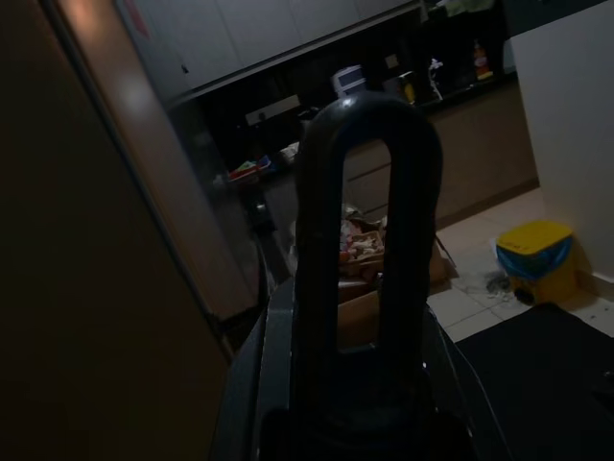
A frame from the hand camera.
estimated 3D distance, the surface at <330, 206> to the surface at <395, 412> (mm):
39
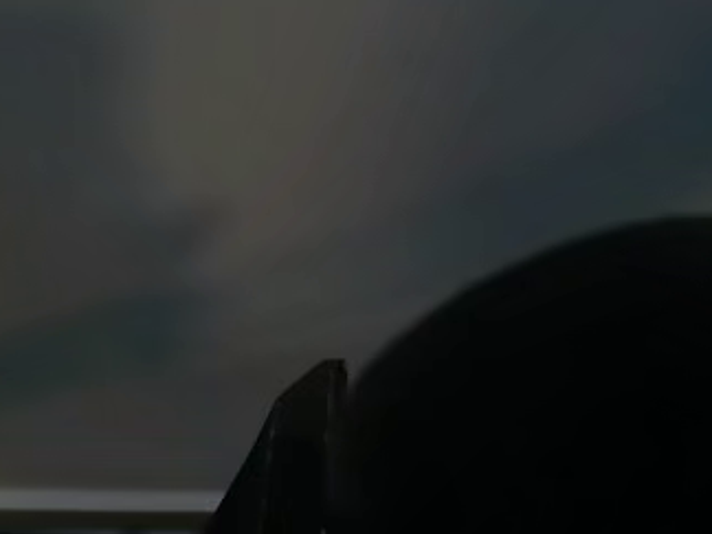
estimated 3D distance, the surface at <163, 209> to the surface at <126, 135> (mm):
34
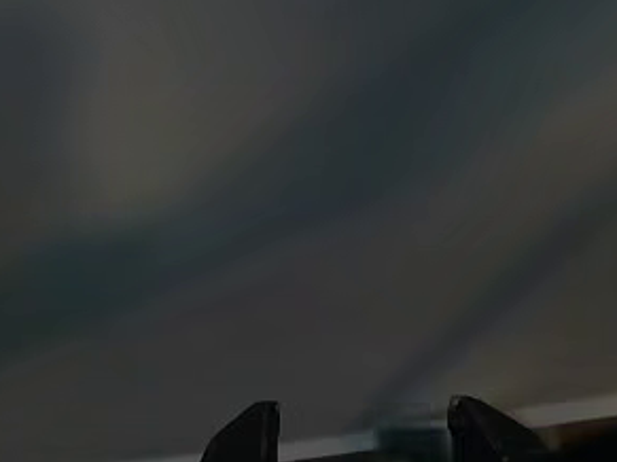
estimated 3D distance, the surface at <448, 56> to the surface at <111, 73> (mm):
90
